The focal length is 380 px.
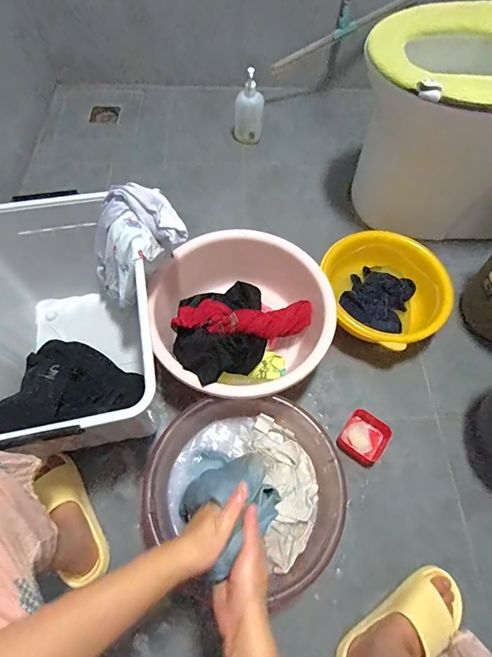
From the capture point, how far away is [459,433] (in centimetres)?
81.9

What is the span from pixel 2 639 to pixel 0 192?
3.536 feet

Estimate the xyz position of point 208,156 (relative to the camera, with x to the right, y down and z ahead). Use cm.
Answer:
(-12.2, -55.4, 123.9)

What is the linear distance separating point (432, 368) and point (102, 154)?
3.770ft

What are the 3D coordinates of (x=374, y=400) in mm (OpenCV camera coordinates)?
(289, 161, 867)

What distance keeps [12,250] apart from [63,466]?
1.454ft

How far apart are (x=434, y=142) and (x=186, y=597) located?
1137 millimetres

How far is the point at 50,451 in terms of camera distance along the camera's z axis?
753 mm

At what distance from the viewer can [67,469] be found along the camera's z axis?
73.5cm

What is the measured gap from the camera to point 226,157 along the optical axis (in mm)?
1228

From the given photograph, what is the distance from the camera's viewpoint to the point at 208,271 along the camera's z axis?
903 millimetres

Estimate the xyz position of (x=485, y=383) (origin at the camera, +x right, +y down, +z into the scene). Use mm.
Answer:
(522, 120, 837)

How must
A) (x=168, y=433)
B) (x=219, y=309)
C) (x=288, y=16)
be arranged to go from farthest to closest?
(x=288, y=16) → (x=219, y=309) → (x=168, y=433)

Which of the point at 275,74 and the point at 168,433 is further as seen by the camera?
the point at 275,74

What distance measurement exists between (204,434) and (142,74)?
3.996 ft

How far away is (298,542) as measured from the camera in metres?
0.674

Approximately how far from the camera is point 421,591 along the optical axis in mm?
661

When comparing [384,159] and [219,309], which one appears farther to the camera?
[384,159]

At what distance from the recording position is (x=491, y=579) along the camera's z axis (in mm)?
682

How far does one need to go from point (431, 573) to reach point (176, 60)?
1.581 m

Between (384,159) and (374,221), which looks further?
(374,221)

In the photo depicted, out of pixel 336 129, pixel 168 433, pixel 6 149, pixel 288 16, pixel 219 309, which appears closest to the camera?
pixel 168 433

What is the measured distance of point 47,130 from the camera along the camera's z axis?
1.164 m
